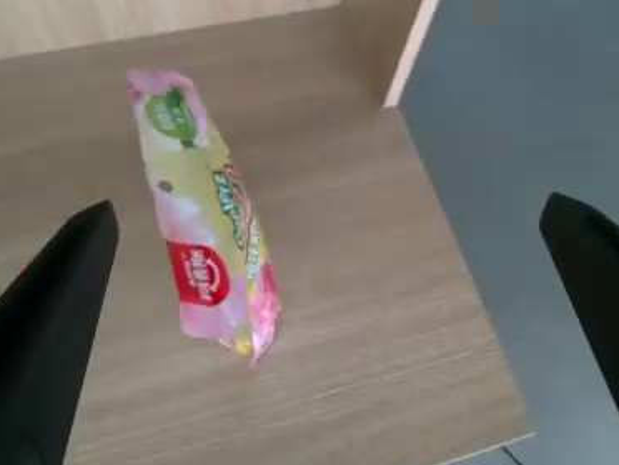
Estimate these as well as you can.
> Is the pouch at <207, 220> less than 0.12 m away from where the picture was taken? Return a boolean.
False
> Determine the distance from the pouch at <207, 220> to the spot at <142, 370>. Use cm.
20.1 cm
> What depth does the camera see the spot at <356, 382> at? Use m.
0.459 m
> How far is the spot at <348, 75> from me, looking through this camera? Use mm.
591 mm
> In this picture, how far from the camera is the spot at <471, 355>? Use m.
0.482 m
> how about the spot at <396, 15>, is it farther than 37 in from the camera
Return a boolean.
False
